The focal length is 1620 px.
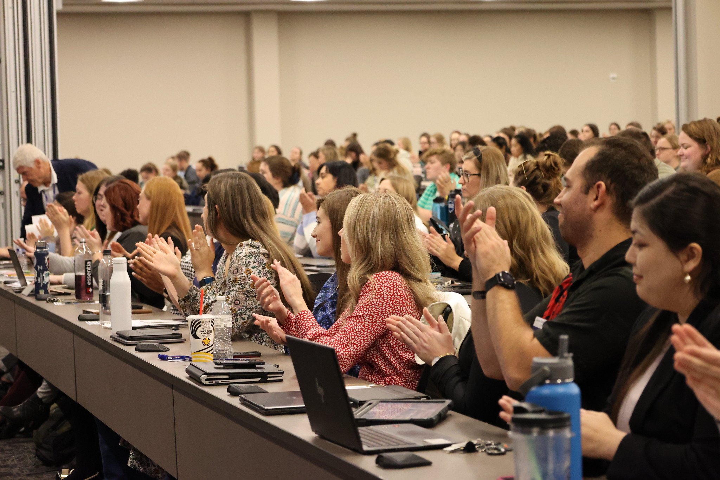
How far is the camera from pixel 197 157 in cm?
2914

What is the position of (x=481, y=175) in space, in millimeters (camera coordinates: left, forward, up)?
(-681, 9064, 363)

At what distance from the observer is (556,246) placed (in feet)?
16.5

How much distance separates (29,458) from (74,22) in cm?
2079

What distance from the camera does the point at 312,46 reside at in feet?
94.9

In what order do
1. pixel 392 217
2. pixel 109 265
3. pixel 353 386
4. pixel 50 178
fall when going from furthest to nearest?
pixel 50 178 > pixel 109 265 > pixel 392 217 > pixel 353 386

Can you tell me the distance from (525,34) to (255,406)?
26.9 m

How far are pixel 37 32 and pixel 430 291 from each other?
29.9 feet

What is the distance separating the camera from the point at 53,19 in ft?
44.9

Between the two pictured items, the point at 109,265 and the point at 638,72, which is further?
the point at 638,72

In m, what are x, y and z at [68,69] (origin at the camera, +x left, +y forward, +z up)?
(5.06, 28.03, 2.95)

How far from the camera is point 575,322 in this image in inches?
128

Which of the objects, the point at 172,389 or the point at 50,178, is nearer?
the point at 172,389

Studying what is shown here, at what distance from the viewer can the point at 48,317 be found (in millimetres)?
6997

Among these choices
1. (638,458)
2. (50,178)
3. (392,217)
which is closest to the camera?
(638,458)

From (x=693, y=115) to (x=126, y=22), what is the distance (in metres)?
16.1

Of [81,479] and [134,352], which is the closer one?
[134,352]

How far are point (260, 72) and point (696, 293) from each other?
1022 inches

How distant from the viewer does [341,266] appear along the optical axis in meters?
5.39

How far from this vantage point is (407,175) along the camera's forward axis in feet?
49.9

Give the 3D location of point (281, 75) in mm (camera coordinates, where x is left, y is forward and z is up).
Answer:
(1418, 29053, 2962)

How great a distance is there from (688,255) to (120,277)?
3295mm

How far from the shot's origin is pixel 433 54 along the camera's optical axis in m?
29.8
